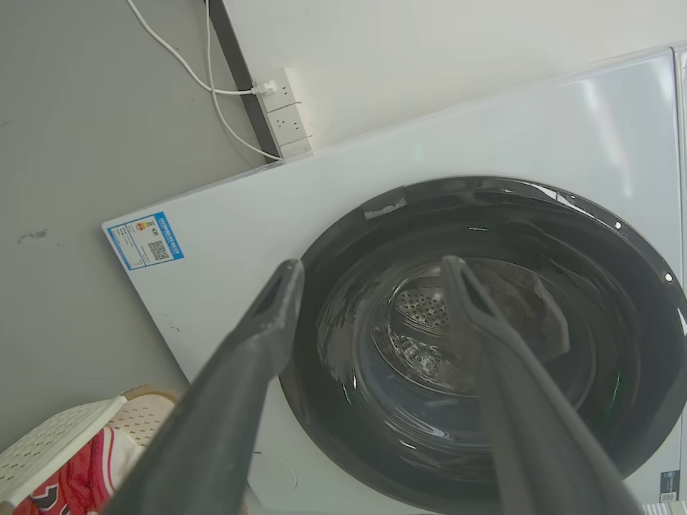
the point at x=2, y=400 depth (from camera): 42 cm
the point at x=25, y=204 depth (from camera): 49 cm
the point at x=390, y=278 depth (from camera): 43 cm
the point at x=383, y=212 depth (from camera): 37 cm
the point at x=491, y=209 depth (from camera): 34 cm
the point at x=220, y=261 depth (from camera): 50 cm
